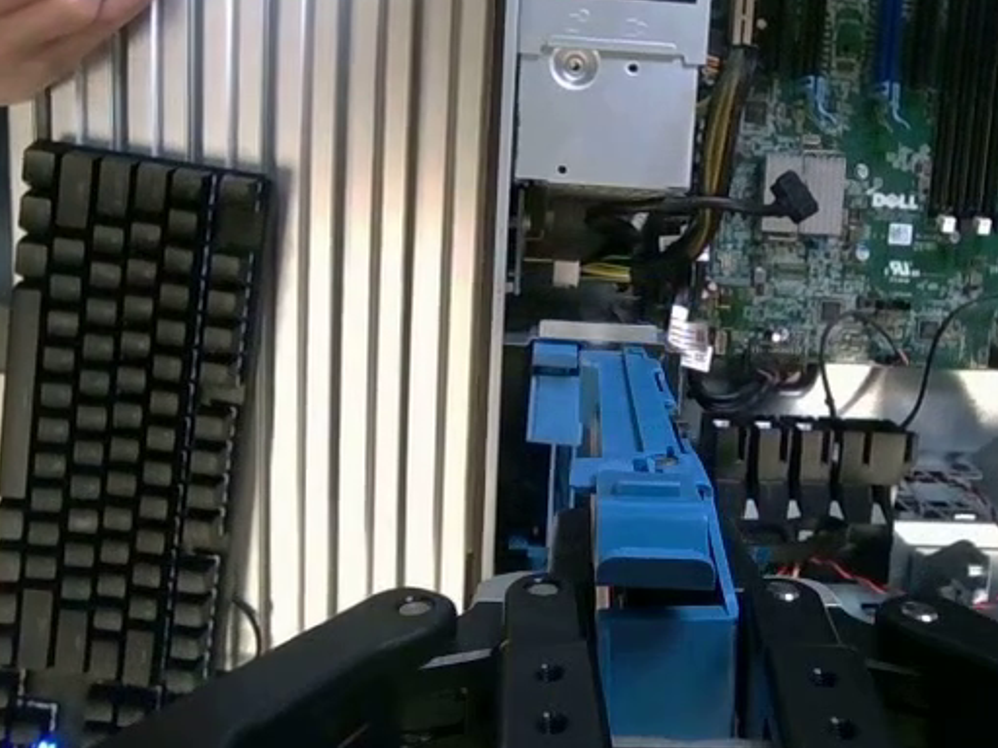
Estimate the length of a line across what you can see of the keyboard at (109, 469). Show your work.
Actual size ~ 12.1 cm
Edge pixels: (1, 460), (231, 480)
Apparent size = sqrt((231 - 1)**2 + (480 - 460)**2) = 231 px
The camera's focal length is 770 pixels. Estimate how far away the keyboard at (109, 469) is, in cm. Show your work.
Distance from the camera = focal length * actual size / apparent size = 770 * 12.1 / 231 = 40.3 cm
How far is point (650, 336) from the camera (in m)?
0.29
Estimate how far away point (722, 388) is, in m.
0.44
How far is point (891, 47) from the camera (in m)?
0.41
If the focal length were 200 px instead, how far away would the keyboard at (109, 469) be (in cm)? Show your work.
Distance from the camera = focal length * actual size / apparent size = 200 * 12.1 / 231 = 10.5 cm
